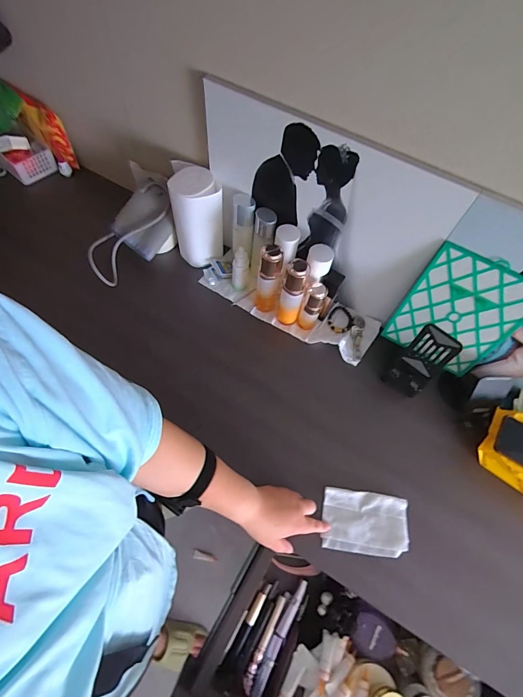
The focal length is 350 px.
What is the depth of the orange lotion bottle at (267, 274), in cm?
68.8
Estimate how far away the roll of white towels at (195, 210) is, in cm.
73.5
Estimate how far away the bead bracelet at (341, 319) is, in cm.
75.1
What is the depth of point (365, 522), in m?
0.569
